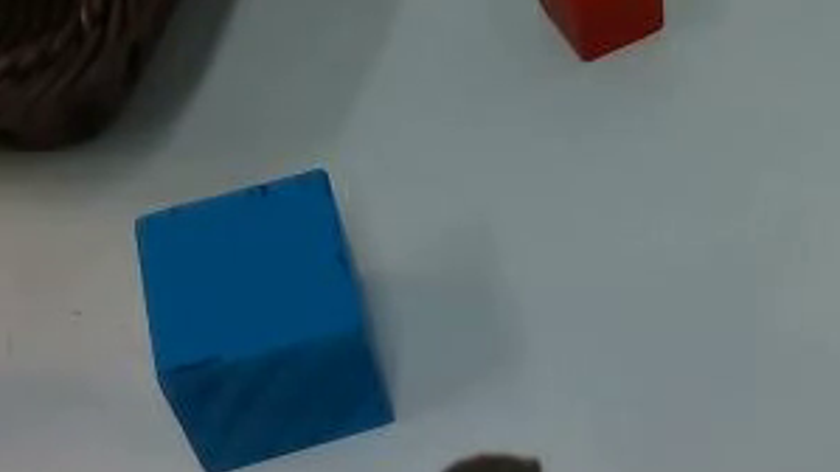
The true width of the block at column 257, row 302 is 4.9 cm.
